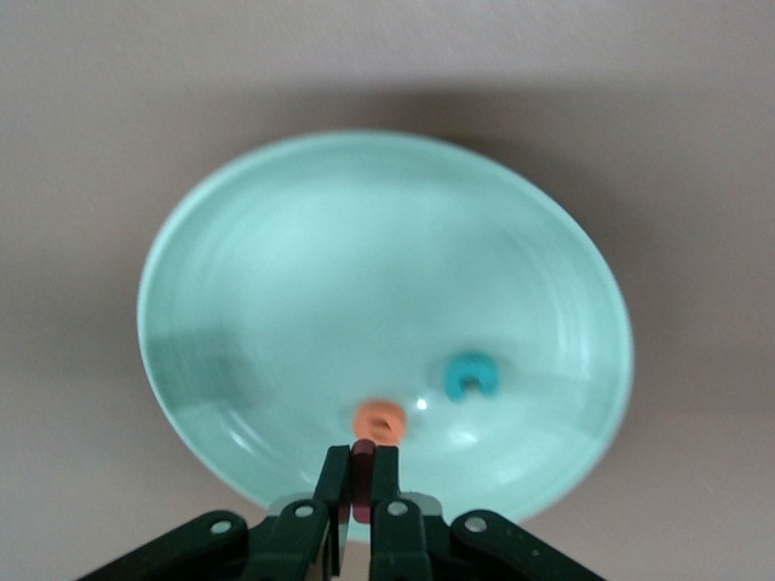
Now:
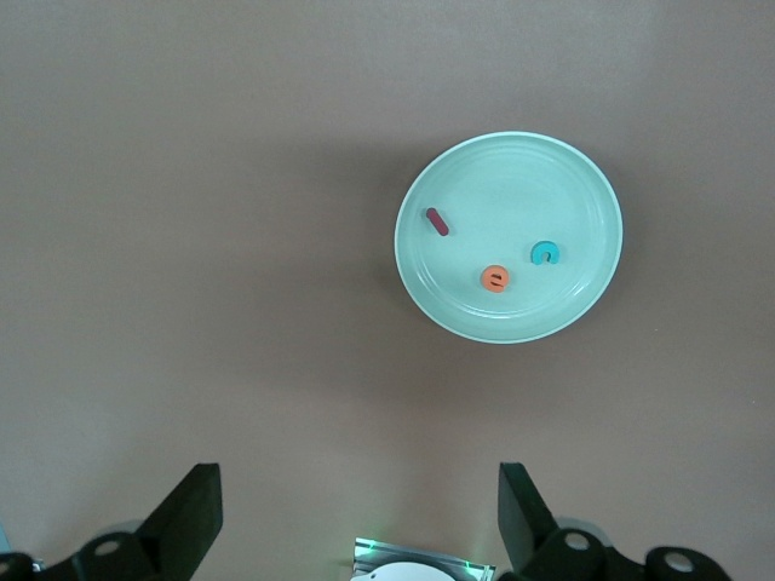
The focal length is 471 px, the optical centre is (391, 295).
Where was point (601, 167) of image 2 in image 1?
[566, 191]
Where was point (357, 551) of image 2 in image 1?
out of view
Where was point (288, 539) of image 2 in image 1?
out of view
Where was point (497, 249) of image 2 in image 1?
[372, 373]
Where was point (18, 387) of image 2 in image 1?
out of view
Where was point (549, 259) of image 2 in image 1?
[479, 386]
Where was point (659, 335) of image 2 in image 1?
[715, 493]
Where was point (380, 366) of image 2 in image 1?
hidden
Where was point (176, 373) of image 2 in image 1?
out of view
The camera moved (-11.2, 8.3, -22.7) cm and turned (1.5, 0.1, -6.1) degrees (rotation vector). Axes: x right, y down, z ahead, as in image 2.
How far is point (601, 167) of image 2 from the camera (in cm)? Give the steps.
In image 1: (566, 191)
Lens distortion: small
Without the rotation = (566, 191) rotated by (-1.5, -0.1, 6.1) degrees = (574, 223)
Parallax in y = 223 - 167 = 56 px
Pixels from centre = 223 - 295 = -72 px
Depth = (focal length × move down - pixels from centre × move ahead) / parallax = (471 × 8.3 - (-72) × (-22.7)) / 56 = (3909.3 - 1634.4) / 56 = 2274.9 / 56 = 40.6 cm
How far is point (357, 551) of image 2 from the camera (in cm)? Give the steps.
In image 1: out of view, so can't triangulate
Depth by eye ≈ 65.8 cm
